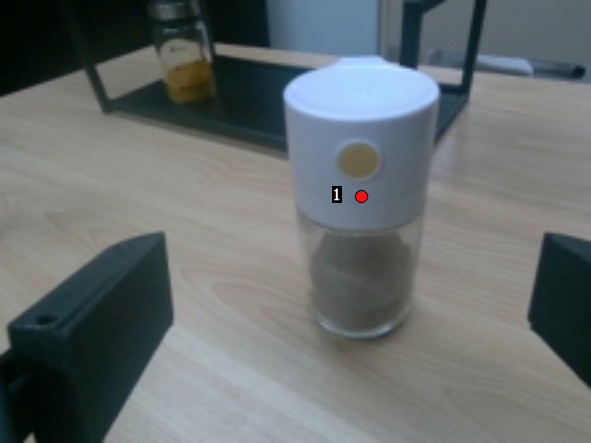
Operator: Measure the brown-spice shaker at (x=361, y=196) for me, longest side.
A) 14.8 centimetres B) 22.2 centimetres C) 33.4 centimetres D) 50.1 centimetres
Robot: A)
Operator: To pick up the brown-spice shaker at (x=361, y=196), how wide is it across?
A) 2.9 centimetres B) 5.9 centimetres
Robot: B)
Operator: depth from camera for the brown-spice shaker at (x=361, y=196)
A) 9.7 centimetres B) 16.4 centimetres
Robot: B)
